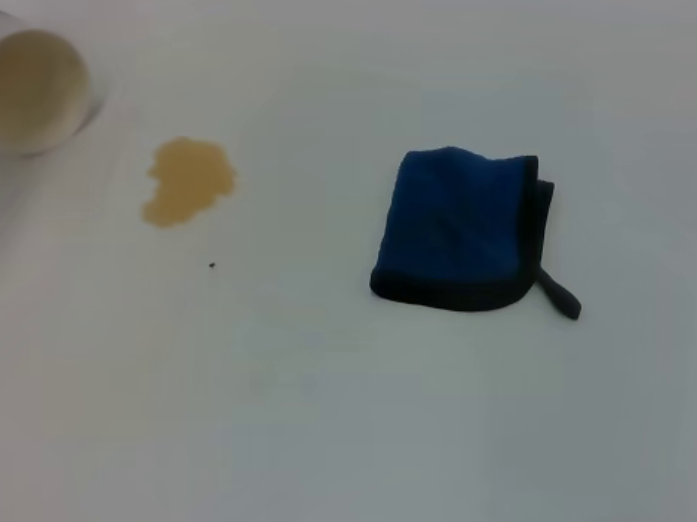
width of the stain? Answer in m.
Approx. 0.059 metres
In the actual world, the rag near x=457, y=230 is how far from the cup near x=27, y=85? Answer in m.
Approx. 0.321 metres
